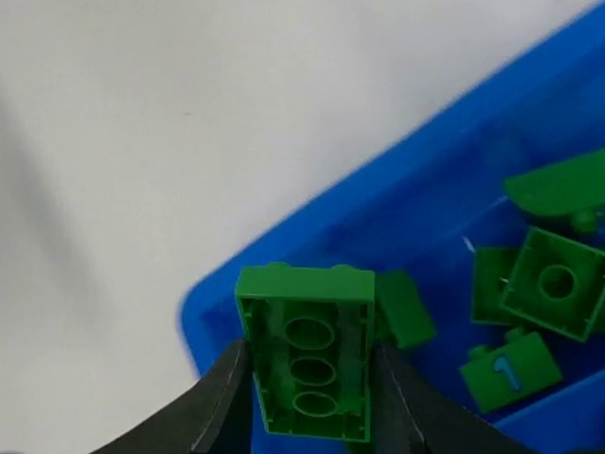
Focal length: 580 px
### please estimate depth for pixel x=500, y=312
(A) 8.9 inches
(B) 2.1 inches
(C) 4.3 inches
(A)

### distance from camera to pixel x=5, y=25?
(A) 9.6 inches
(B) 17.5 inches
(B)

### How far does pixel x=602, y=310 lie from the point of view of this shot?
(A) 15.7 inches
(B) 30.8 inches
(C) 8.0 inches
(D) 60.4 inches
(C)

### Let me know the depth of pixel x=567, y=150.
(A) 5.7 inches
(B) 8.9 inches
(B)

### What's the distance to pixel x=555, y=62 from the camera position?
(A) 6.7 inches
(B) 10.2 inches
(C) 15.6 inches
(A)

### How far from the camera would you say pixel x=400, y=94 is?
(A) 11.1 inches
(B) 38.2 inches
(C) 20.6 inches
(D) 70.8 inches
(A)

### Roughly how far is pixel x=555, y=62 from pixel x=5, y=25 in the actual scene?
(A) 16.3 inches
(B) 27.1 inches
(A)

